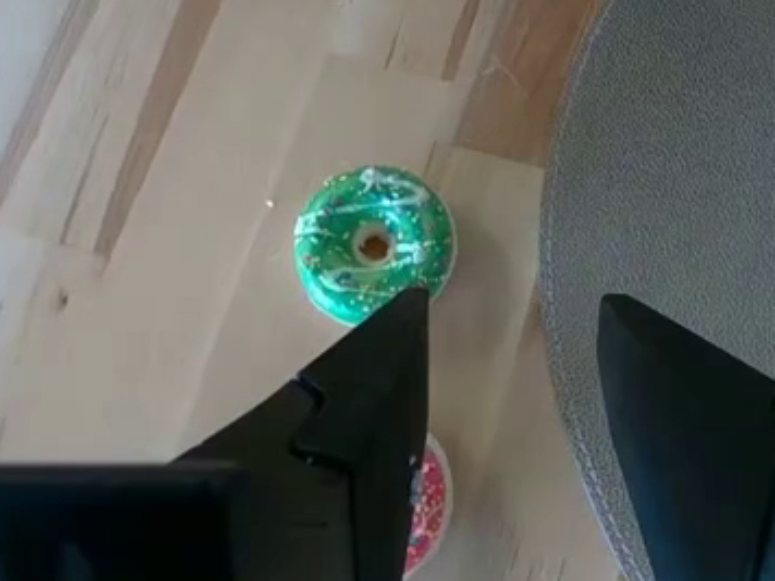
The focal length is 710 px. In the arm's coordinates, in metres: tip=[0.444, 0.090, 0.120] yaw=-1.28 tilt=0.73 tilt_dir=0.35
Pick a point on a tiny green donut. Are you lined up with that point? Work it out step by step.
Tiny green donut: pixel (373, 240)
Where the gripper would land, going straight down: (522, 405)
Offset right in the picture ≈ -0.043 m
Offset up in the picture ≈ 0.047 m
Picture right, in the arm's axes = (cos(yaw), sin(yaw)) = (cos(-1.28), sin(-1.28)) = (0.287, -0.958)
Picture up, in the arm's axes = (-sin(yaw), cos(yaw)) = (0.958, 0.287)
Move = offset right × picture right + offset up × picture up = -0.043 × (0.287, -0.958) + 0.047 × (0.958, 0.287) = (0.033, 0.055) m
Goal = tip + move = (0.444, 0.090) + (0.033, 0.055) = (0.477, 0.145) m
Distance to move = √(0.033² + 0.055²) = 0.064 m
Lined up (within 0.02 m)? 0.064 ≥ 0.02, so no
